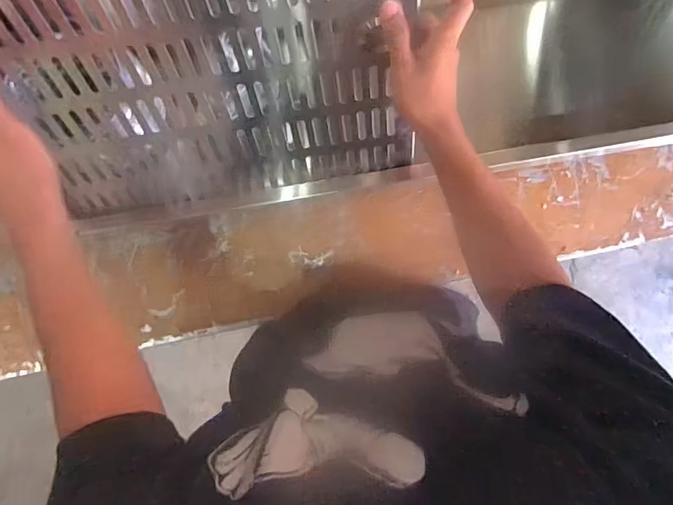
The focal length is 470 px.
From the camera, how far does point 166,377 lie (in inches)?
59.07

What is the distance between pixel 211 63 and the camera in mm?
690

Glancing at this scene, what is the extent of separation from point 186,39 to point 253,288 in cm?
36.6

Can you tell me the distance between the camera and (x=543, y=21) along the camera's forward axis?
1.191 metres

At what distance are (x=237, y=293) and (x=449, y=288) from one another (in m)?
0.323

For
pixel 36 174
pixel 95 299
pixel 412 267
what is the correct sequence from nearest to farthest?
1. pixel 36 174
2. pixel 95 299
3. pixel 412 267

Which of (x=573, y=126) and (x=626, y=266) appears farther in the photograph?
(x=626, y=266)

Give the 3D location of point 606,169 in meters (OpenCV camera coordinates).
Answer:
(0.425, -0.130, 0.711)

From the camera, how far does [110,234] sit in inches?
28.35

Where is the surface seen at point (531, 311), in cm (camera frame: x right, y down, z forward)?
(16.8, 5.1, 39.2)

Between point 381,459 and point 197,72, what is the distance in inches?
24.09

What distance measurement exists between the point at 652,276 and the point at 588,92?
0.711 metres

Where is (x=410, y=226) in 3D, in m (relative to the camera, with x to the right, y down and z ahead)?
(0.115, -0.040, 0.708)

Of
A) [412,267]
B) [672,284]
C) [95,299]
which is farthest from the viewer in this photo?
[672,284]

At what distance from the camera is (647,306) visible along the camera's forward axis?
4.898 feet

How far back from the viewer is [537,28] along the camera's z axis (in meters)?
1.206

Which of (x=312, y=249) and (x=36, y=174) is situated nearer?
(x=36, y=174)

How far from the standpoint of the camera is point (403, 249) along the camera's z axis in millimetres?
713

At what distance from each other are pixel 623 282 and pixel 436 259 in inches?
42.34

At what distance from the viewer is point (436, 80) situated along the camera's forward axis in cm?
45.7

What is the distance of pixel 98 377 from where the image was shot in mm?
435

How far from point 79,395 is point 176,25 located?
484 millimetres

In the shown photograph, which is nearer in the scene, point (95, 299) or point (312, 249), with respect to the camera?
point (95, 299)
